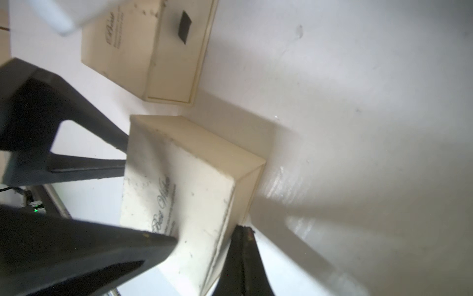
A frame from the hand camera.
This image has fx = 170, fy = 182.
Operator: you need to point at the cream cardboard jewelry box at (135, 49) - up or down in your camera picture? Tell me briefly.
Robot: Looks like up.
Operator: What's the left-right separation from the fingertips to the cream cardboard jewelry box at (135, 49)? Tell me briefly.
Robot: 5.8 cm to the left, approximately.
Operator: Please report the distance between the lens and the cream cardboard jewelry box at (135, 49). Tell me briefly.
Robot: Depth: 9.3 cm.
